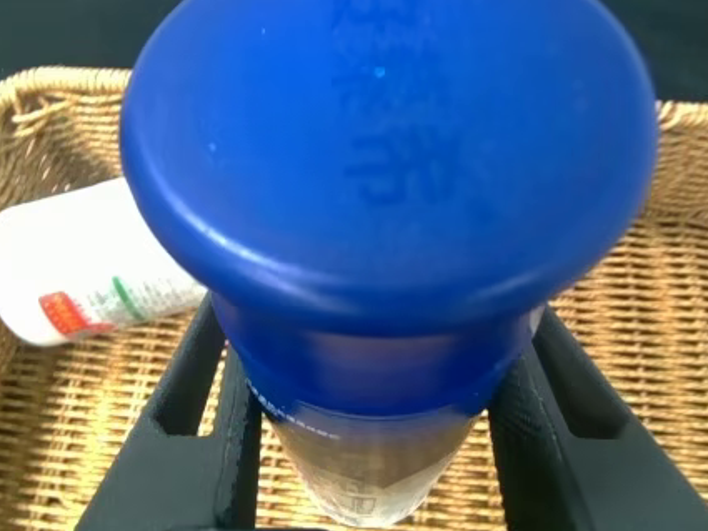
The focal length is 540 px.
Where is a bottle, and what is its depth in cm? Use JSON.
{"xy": [388, 137], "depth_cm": 5.5}
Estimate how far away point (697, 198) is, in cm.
22.9
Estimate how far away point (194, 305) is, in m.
0.225
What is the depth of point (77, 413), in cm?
22.9
